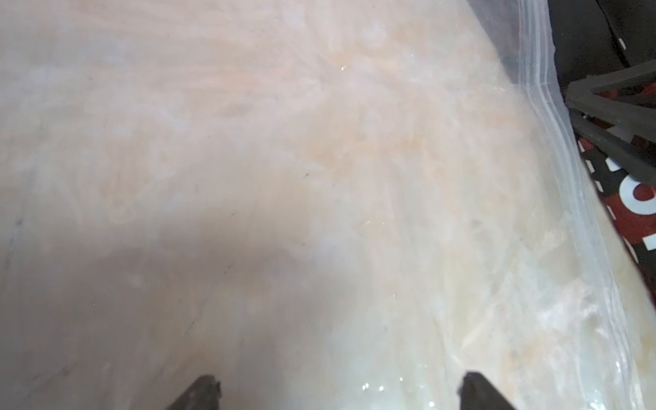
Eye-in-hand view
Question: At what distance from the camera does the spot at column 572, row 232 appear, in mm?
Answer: Roughly 240mm.

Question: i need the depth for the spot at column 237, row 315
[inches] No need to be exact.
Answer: Around 5in.

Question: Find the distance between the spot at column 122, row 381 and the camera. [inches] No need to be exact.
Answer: 4in, roughly.

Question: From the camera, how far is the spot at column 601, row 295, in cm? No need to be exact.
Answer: Around 24cm.

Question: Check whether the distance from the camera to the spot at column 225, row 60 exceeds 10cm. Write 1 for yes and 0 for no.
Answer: 1

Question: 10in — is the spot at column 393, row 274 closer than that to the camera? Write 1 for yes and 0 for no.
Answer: 1

